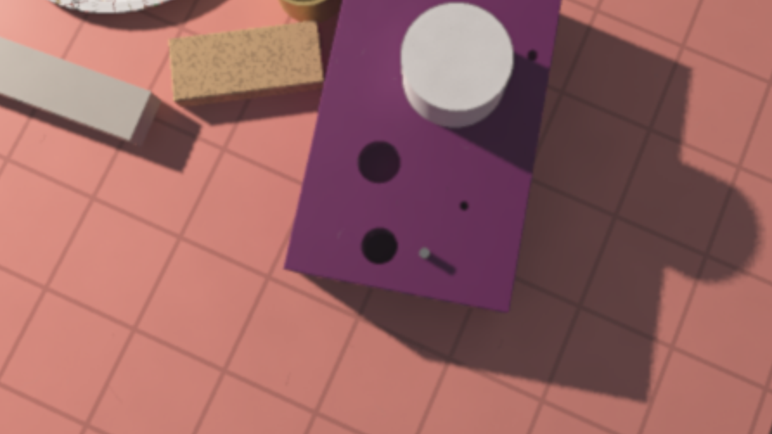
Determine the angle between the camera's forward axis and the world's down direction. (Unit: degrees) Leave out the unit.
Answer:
6
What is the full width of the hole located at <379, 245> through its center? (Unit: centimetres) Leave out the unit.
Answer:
1.6
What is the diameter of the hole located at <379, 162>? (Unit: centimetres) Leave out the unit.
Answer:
2.0
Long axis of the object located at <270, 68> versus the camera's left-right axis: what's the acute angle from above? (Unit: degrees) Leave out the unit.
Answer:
7
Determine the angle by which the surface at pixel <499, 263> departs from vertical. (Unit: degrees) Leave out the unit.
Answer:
90
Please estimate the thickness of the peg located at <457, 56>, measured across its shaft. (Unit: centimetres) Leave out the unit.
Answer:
4.6
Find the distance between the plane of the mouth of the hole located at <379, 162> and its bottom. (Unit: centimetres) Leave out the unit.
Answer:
1.2
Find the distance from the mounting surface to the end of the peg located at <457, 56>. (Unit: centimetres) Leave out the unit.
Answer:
3.4
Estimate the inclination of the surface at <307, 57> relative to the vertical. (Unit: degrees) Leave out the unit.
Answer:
90
